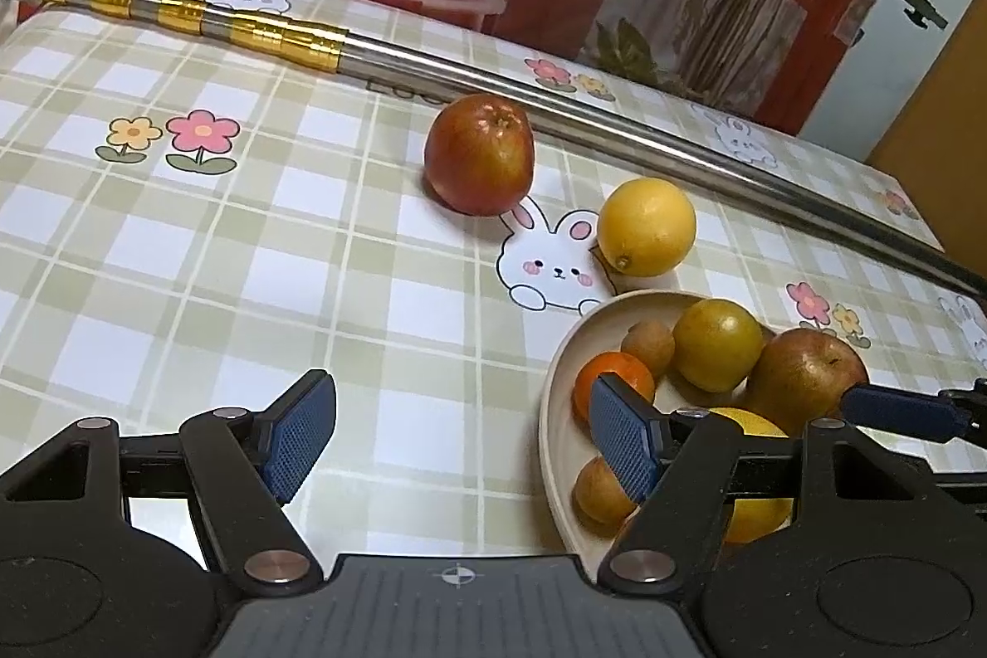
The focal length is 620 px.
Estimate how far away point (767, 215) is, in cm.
45.9
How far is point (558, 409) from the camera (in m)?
0.25
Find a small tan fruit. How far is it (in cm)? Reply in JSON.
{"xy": [647, 341], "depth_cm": 27.9}
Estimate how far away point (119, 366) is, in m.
0.21
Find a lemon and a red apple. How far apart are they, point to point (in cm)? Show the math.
Lemon: at (647, 217), depth ≈ 31.9 cm
Red apple: at (477, 146), depth ≈ 31.2 cm
Difference across the image ≈ 9.7 cm
Depth difference = 31.9 - 31.2 = 0.7 cm
Distance = √(difference across the image² + depth difference²) = √(9.7² + 0.7²) = 9.7 cm
